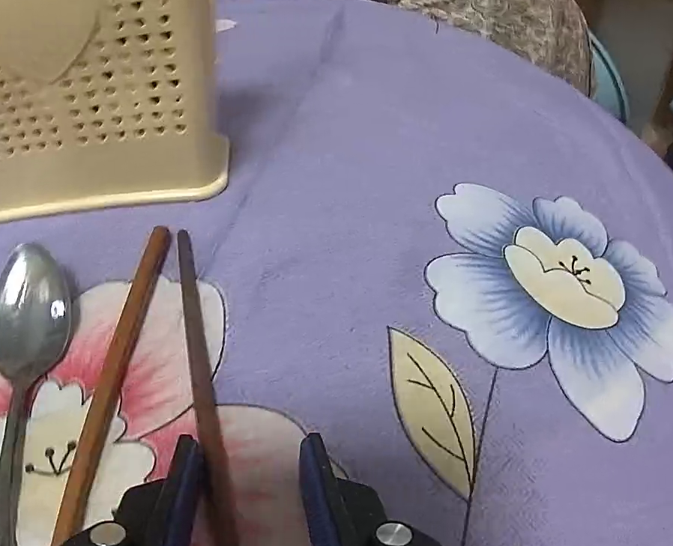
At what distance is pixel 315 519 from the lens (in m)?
0.089

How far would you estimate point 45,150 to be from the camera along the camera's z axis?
17.5 cm

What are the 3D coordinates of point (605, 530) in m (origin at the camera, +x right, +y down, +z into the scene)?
(0.093, 0.078, 0.114)

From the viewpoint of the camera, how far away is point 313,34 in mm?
406

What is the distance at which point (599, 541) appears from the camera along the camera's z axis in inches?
4.40

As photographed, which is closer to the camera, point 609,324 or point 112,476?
point 112,476

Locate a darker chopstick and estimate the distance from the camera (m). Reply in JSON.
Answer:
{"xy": [200, 365], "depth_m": 0.144}

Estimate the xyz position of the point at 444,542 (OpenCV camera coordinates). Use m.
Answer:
(0.034, 0.073, 0.111)

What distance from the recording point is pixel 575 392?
0.151 meters

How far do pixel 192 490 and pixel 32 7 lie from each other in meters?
0.178

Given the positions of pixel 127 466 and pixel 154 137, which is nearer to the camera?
pixel 127 466

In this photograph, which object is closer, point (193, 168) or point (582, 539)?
point (582, 539)

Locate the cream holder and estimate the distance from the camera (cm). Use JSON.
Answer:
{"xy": [69, 73], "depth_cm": 15.1}

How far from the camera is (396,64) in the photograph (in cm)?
36.1

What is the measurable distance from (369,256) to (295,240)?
0.103ft

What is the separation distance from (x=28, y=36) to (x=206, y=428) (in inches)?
6.44

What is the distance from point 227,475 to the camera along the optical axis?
11.9 centimetres

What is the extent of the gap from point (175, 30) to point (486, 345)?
16.4cm

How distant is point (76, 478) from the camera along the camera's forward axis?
109 millimetres
